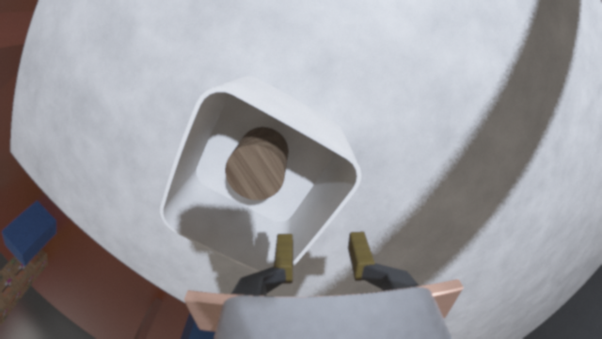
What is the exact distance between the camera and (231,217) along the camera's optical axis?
0.224m

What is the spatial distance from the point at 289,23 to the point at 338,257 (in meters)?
0.244

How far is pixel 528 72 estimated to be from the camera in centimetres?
18.1

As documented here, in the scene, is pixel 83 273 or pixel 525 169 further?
pixel 83 273

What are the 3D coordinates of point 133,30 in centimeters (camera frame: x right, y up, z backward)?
(-15.4, 12.7, -17.5)

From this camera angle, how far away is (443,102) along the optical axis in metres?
0.202

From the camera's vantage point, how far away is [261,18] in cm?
17.7

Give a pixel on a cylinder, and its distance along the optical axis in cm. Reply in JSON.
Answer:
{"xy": [258, 164], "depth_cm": 17.7}

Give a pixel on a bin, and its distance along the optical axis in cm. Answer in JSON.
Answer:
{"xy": [252, 220], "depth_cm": 23.6}

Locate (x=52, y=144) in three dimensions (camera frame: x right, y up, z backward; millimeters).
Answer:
(-329, 33, -222)

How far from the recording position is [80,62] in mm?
183

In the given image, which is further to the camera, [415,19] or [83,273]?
[83,273]

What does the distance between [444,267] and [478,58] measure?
0.264m

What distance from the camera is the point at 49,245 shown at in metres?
1.495

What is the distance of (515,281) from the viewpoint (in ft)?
1.066

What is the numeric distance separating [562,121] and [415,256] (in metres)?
0.270

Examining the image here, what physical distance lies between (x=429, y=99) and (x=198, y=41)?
0.676 feet

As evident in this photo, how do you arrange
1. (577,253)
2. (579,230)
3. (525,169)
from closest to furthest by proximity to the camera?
(525,169)
(579,230)
(577,253)

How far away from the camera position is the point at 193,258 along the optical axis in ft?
0.943
